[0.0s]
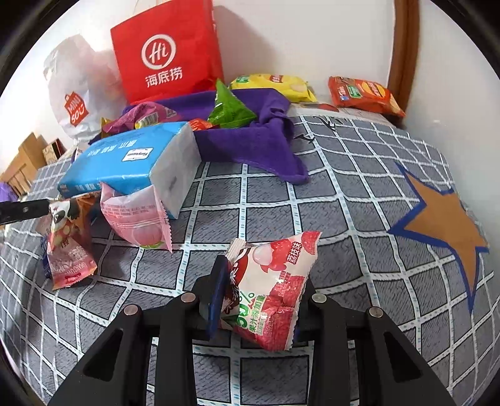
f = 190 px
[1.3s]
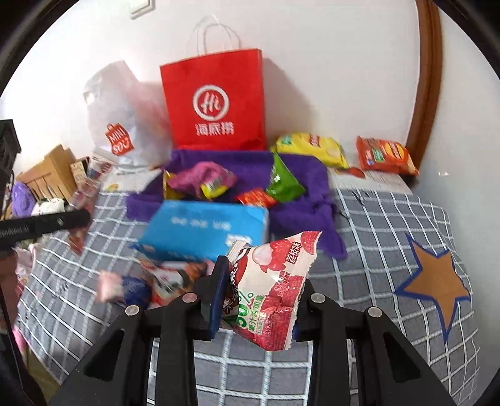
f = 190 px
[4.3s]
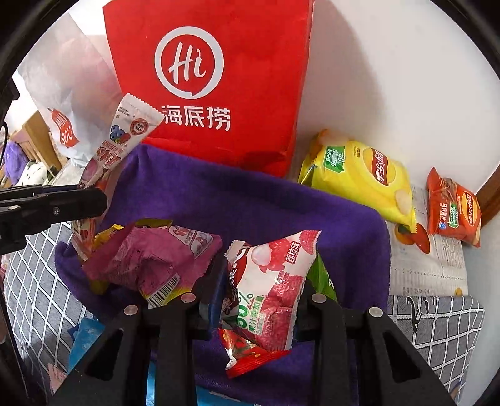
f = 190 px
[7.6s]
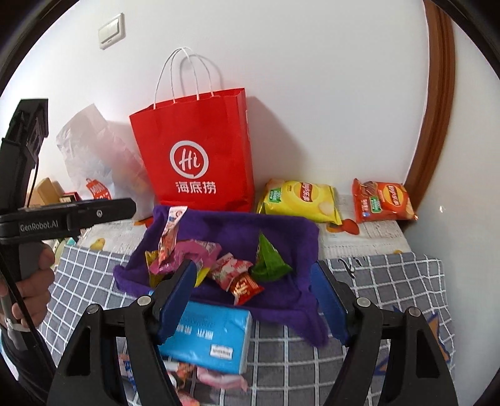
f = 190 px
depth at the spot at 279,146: 43.0 centimeters
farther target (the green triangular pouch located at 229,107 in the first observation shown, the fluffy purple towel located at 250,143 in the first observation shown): the green triangular pouch
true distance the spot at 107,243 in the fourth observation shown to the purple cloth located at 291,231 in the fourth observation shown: 45.5 centimeters
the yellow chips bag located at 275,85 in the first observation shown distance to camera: 33.3 centimeters
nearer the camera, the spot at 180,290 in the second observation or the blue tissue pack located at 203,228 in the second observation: the spot at 180,290 in the second observation
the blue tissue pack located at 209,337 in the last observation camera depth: 19.1 centimeters
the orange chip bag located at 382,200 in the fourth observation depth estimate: 40.7 centimeters
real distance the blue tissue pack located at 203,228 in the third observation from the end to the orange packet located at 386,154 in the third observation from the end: 48.7 centimeters
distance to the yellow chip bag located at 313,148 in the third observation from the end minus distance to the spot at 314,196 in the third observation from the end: 13.0 centimeters
